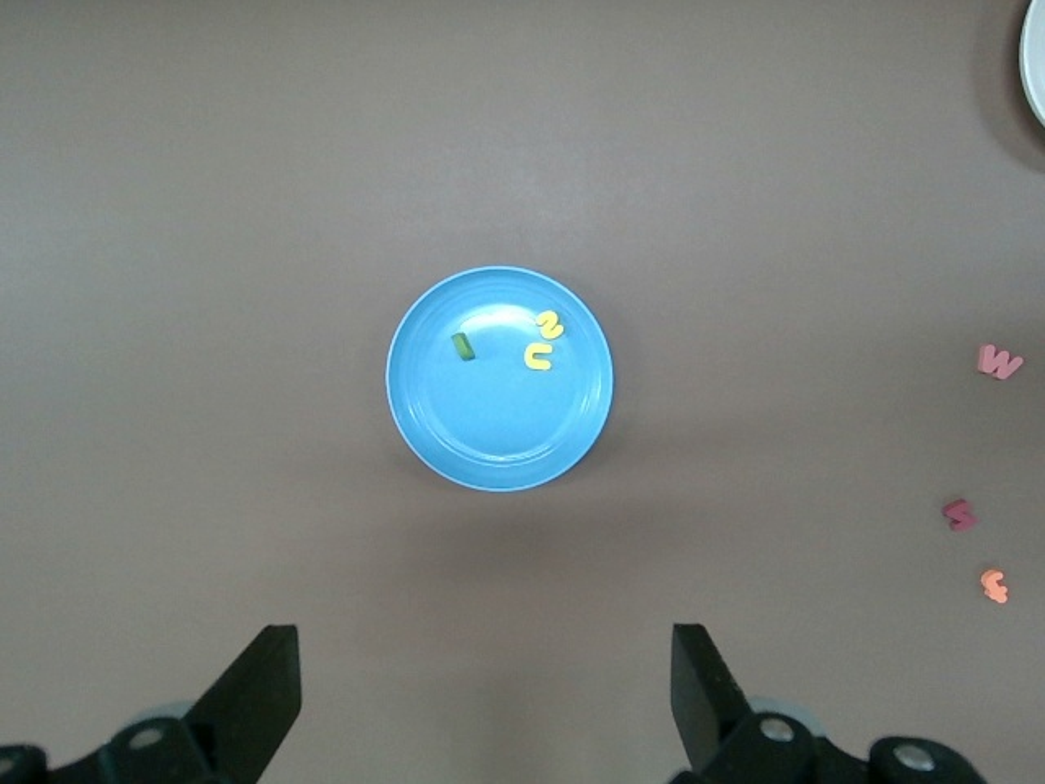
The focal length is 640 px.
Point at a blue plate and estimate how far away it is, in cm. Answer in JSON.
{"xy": [492, 438], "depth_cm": 57.3}
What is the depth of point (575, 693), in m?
0.617
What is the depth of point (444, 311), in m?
0.555
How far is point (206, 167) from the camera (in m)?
0.552
